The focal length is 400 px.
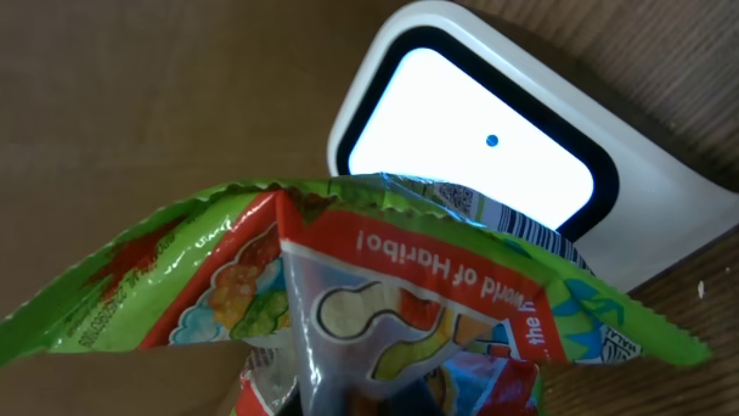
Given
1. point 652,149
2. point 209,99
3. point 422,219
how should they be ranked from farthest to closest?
point 209,99, point 652,149, point 422,219

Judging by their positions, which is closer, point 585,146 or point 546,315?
point 546,315

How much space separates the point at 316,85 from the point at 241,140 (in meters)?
0.05

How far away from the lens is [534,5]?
0.18 meters

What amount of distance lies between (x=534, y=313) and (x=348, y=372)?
4.3cm

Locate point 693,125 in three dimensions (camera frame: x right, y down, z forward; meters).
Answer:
(0.121, -0.031, 0.149)

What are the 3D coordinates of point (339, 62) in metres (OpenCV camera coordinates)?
(-0.017, -0.082, 0.223)

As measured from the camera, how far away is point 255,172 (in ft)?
0.84

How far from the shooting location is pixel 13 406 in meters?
0.32

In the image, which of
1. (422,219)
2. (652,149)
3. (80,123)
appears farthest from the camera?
(80,123)

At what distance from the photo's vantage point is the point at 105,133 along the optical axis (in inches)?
7.04

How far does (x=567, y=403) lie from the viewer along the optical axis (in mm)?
199

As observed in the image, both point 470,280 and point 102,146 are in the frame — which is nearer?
point 470,280

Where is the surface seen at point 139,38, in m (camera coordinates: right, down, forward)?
(-0.093, -0.068, 0.155)

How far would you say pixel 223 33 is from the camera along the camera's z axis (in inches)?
6.79

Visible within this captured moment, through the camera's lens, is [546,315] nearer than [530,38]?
Yes

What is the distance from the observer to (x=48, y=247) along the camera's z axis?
21.1 centimetres

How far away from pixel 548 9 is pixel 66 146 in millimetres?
229

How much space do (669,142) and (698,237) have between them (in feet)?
0.19

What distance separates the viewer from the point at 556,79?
4.49 inches

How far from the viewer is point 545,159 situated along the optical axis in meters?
0.12

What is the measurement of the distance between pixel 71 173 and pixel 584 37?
0.802 ft

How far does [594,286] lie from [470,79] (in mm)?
72
